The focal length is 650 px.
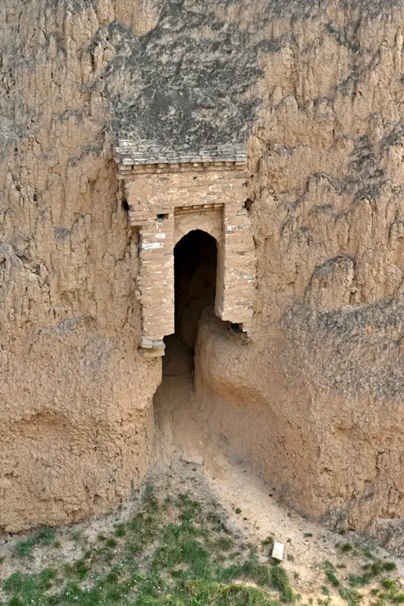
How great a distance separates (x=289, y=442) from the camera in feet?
41.9

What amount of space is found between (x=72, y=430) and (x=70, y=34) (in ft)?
23.7

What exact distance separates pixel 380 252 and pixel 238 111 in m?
3.62

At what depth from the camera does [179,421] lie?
14.1m

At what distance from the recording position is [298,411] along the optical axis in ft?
40.6

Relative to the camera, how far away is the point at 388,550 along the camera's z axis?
39.8 feet

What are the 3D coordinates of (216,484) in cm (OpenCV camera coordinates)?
(30, 369, 1326)

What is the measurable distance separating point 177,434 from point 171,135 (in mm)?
6286

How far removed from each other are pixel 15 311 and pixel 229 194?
174 inches

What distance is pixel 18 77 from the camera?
1166 cm

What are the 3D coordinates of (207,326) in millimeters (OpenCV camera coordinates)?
(122, 506, 13859)

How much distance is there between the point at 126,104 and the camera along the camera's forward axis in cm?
1163

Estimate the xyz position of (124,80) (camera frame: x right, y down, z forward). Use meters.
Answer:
(-1.38, -3.98, 11.66)

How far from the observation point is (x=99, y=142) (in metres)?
11.7

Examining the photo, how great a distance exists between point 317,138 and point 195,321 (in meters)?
5.33

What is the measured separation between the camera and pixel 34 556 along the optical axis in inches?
475

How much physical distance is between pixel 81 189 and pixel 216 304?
339 cm

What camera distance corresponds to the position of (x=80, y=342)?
12.3m
